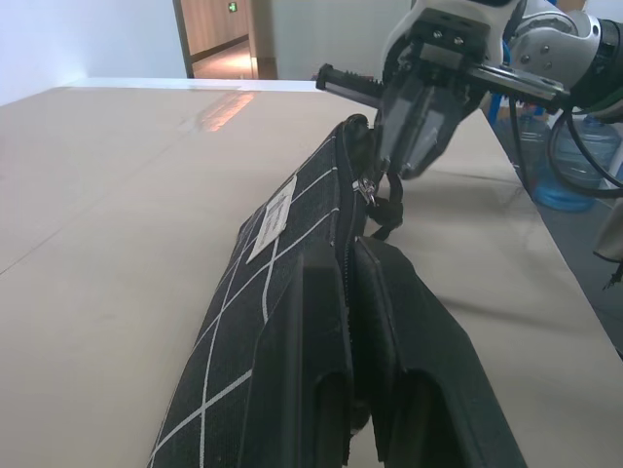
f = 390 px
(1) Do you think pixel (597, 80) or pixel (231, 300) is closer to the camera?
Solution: pixel (231, 300)
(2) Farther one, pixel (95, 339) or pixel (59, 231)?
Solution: pixel (59, 231)
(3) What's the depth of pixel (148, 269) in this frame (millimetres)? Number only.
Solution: 268
